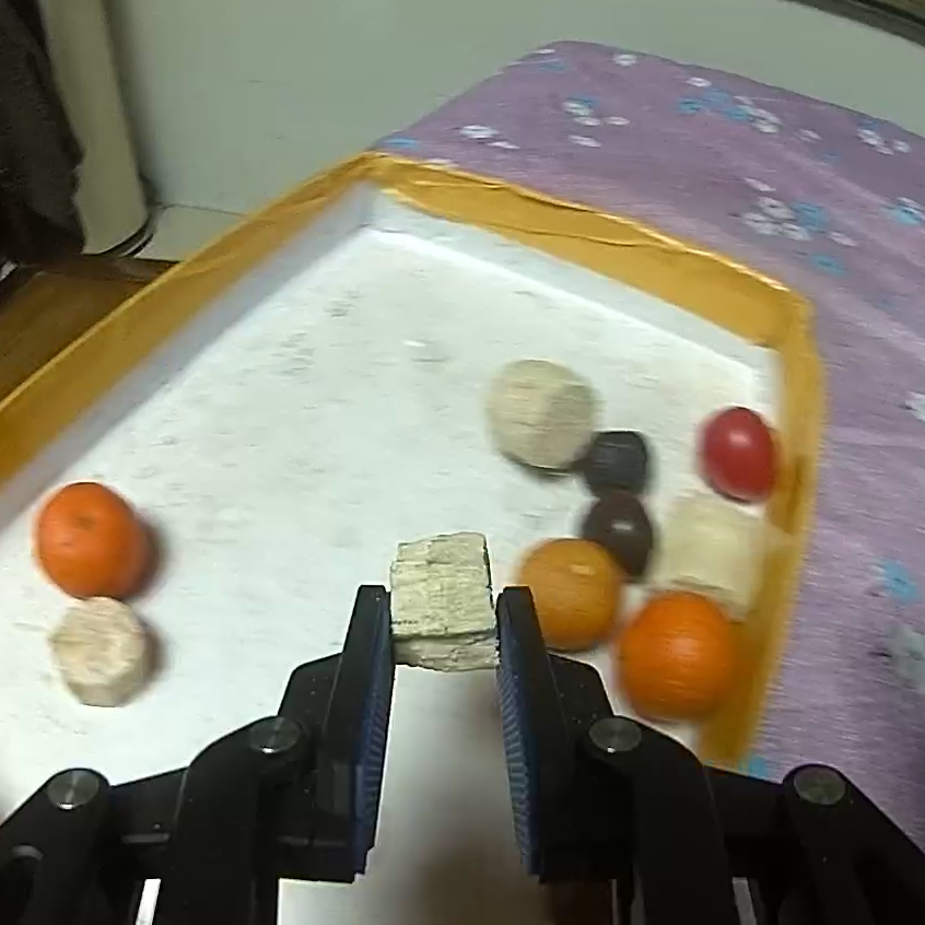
(1) One statement says the red fruit at <738, 454> is right of the image centre; another says it is left. Which should be accepted, the first or the second?
A. the second B. the first
Solution: B. the first
(2) If a printed copy of the photo were rotated by 180 degrees twice, where would the red fruit at <738, 454> be, left or right?
A. left B. right
Solution: B. right
